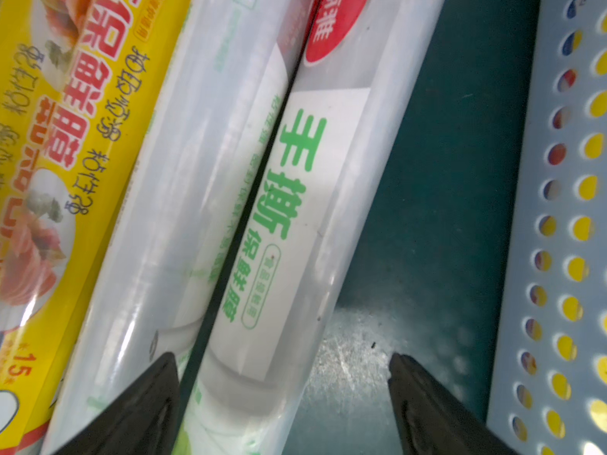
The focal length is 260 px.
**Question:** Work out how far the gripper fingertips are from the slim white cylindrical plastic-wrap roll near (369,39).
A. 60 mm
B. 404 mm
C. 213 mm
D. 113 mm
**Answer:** D.

